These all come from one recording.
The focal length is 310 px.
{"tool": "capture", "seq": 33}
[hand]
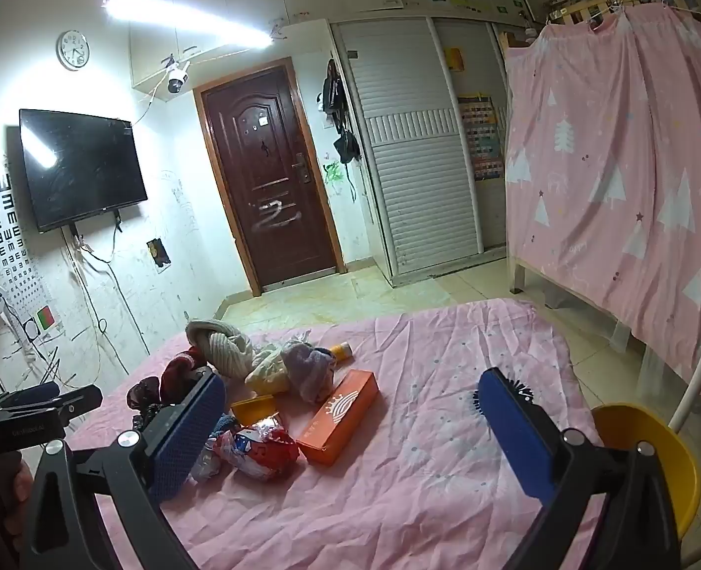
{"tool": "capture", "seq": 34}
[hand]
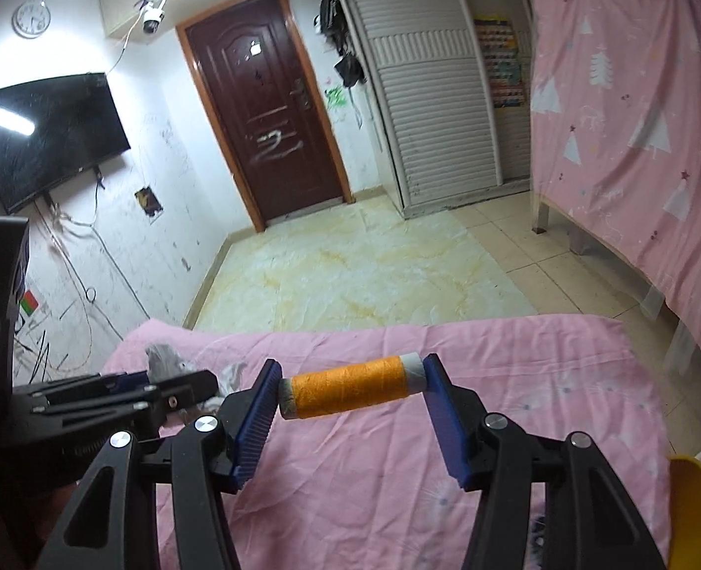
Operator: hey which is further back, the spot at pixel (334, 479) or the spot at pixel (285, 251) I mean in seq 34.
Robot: The spot at pixel (285, 251).
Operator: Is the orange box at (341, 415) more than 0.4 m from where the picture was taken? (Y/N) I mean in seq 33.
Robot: N.
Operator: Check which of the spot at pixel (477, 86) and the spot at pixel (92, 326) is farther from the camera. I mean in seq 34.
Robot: The spot at pixel (477, 86).
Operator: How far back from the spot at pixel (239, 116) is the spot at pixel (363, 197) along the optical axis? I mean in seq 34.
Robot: 0.49 m.
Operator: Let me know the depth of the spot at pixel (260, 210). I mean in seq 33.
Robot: 2.55 m.
